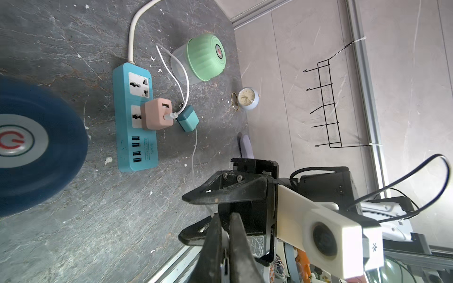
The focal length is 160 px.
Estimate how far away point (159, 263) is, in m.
0.28
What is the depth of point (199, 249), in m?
0.07
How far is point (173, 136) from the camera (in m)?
0.35
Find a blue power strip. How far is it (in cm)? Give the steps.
Location: (132, 84)
Edges: (130, 63), (138, 170)
Size in the image = √((138 - 130)² + (170 - 63)²) = 107 px
Physical size ≈ 15.7 cm
Depth = focal length · physical size / size in the image = 160 · 15.7 / 107 = 23.5 cm
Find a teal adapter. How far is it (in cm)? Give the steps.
Location: (187, 119)
Edges: (180, 124), (195, 113)
Size in the image = √((195 - 180)² + (124 - 113)²) = 19 px
Physical size ≈ 4.4 cm
Depth = focal length · physical size / size in the image = 160 · 4.4 / 19 = 37.1 cm
